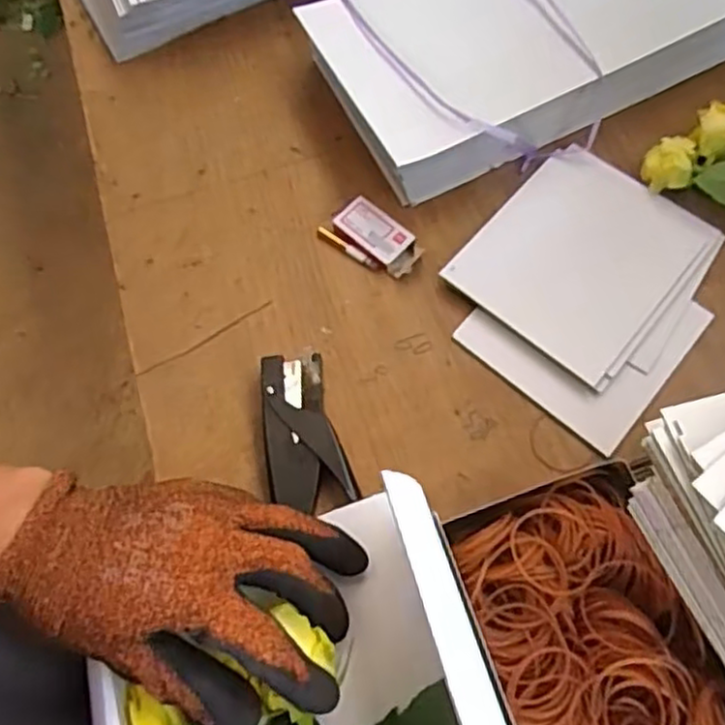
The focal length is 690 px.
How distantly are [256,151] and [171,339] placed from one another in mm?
211

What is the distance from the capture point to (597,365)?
54.3 cm

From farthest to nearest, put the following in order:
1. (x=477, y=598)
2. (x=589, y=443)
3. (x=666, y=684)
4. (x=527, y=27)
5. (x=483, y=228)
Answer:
(x=527, y=27)
(x=483, y=228)
(x=589, y=443)
(x=477, y=598)
(x=666, y=684)

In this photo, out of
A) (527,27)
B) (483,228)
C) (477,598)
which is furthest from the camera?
(527,27)

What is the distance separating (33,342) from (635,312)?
4.698 ft

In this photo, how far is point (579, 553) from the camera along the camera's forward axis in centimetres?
43.5

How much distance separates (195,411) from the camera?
0.590m

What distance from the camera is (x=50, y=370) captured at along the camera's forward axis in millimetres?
1596

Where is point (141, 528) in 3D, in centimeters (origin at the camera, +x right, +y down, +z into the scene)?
(-9.8, 7.2, 32.4)

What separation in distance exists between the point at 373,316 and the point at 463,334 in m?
0.079

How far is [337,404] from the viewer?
562mm

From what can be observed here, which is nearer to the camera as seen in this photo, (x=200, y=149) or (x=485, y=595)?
(x=485, y=595)

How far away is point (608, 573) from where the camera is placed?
1.410 ft

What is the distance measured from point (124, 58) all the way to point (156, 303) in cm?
31.1

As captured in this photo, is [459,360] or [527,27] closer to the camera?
[459,360]

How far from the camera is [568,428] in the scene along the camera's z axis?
0.547 metres

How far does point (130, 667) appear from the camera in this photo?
321mm

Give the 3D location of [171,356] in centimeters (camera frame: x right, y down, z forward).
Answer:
(-16.1, -0.8, 59.9)

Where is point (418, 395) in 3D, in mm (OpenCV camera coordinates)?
(47, 25, 565)

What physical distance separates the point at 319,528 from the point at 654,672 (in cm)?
21.0

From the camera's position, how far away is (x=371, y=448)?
55.3 cm

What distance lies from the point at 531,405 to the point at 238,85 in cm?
45.8
